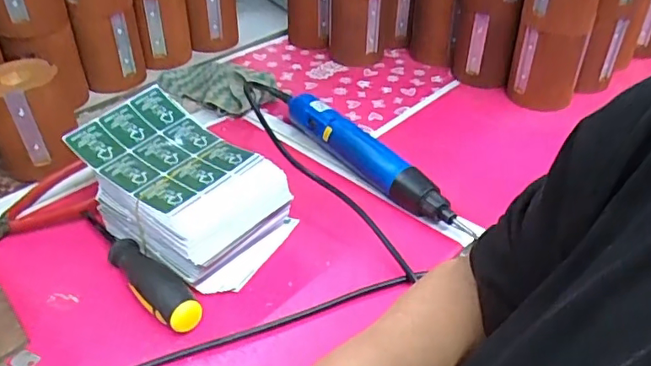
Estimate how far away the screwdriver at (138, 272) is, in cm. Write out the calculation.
Edge pixels: (84, 213), (196, 326)
Actual size across the line of sight ≈ 13.3 cm
Apparent size = sqrt((196 - 84)^2 + (326 - 213)^2) = 159 px
Focal length ≈ 560 px
Distance = focal length * actual size / apparent size = 560 * 13.3 / 159 = 46.8 cm
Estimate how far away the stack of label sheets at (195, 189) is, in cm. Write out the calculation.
Edge pixels: (80, 125), (272, 253)
Actual size across the line of sight ≈ 20.3 cm
Apparent size = sqrt((272 - 80)^2 + (253 - 125)^2) = 231 px
Distance = focal length * actual size / apparent size = 560 * 20.3 / 231 = 49.2 cm
